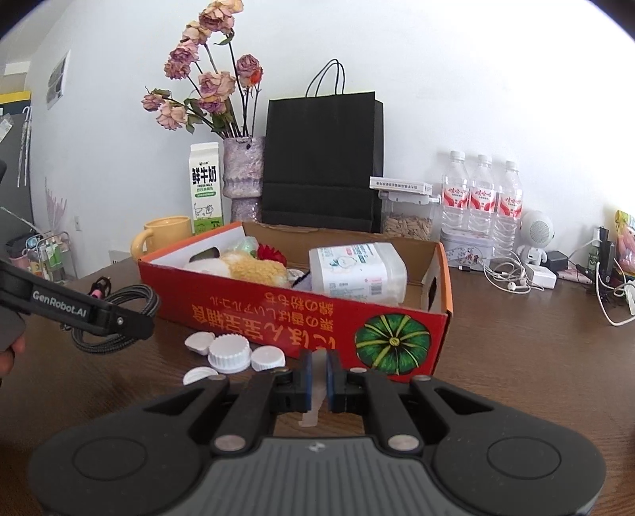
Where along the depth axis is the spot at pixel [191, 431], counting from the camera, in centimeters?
5.9
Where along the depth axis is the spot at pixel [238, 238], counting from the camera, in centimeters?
47.5
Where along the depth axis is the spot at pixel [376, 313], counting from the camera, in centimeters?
21.2
